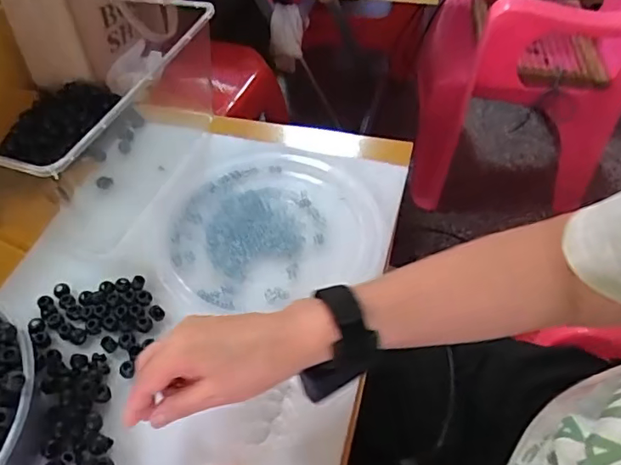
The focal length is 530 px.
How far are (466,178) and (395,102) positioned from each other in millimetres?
315

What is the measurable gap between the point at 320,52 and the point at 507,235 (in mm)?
1102

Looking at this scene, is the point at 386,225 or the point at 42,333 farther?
the point at 386,225

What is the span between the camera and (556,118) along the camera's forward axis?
1.135 meters

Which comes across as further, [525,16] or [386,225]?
[525,16]

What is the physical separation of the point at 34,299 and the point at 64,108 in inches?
13.39

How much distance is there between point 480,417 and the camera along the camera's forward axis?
0.497 m

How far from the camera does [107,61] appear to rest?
88.3 centimetres

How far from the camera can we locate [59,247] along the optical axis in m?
0.597

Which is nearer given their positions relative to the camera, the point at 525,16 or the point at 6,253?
the point at 6,253

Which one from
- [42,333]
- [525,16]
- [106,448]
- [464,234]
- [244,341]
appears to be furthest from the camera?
[464,234]

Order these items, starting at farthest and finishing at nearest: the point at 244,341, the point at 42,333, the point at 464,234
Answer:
the point at 464,234 > the point at 42,333 > the point at 244,341

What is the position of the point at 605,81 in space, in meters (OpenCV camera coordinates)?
(0.575, -0.295, 1.082)

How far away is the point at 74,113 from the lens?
2.487ft

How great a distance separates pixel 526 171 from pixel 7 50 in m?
1.198

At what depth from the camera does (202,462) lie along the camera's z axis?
17.63 inches

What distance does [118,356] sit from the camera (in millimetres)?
505

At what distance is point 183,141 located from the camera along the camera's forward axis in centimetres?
70.7

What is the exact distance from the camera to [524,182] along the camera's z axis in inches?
55.55

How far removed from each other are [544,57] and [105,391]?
1.127m

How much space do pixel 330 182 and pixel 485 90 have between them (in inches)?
23.21

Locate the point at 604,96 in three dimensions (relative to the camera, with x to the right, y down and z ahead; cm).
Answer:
(58.6, -27.3, 110.7)

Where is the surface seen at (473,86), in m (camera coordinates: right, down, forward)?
(0.324, -0.291, 1.084)
